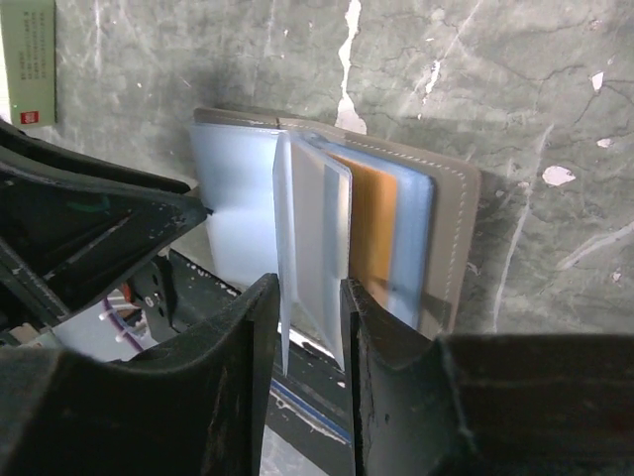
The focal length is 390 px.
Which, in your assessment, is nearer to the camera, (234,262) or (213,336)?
(213,336)

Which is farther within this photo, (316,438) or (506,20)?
(316,438)

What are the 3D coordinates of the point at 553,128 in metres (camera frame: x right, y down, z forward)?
(0.071, -0.033, 0.119)

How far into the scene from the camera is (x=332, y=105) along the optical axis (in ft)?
0.54

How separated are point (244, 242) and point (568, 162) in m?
0.15

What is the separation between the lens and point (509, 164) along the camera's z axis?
0.429 feet

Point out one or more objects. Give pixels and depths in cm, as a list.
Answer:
- grey cover (458,238): 13.7 cm
- small white-and-red box (27,59): 27.4 cm
- orange credit card (371,228): 15.0 cm

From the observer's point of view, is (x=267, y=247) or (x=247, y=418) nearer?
(x=247, y=418)

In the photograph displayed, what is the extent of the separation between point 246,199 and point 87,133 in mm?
198

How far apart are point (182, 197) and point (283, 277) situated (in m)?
0.07

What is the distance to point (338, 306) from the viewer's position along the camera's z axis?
0.17 m

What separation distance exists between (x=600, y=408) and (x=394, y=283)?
4.80 inches

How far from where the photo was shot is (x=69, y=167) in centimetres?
18.0

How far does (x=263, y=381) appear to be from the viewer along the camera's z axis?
10.7cm

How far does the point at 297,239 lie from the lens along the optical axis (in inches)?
7.22

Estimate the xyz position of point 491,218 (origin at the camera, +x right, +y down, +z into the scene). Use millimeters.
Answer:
(61, -6, 142)

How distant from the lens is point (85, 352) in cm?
58.9

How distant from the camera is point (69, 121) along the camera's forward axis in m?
0.32
